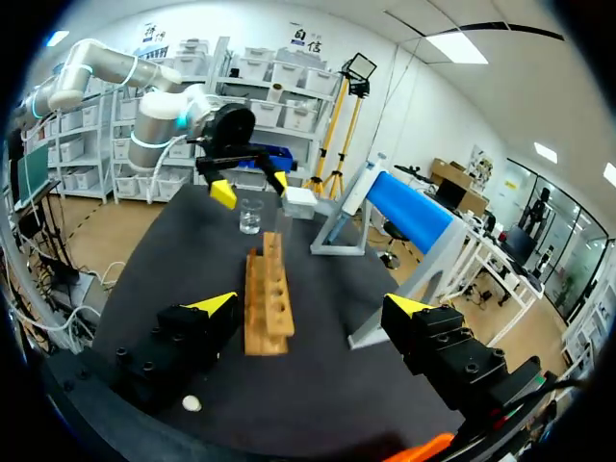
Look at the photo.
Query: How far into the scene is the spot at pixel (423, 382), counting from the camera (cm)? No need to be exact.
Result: Approximately 25 cm.
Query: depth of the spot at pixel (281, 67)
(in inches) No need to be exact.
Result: The spot at pixel (281, 67) sits about 56 in away.
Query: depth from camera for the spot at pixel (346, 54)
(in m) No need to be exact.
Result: It's roughly 1.81 m from the lens.
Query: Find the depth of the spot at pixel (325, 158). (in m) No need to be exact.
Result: Depth: 2.47 m.
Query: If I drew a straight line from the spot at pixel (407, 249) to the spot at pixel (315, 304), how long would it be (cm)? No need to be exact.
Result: That's roughly 233 cm.
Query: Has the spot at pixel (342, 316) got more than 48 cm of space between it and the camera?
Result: no
